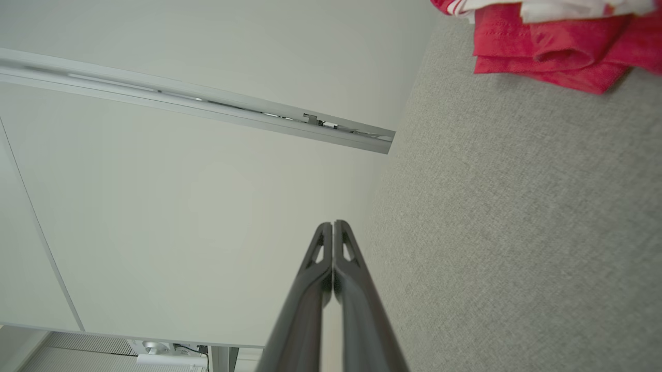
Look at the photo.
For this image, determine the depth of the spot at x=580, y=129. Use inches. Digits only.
4.9
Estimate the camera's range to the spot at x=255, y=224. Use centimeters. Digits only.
74.9
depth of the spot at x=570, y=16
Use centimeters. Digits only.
12.3
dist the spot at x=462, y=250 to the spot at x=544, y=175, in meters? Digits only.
0.073
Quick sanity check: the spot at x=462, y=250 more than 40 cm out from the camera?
no
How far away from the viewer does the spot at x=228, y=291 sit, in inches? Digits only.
34.4
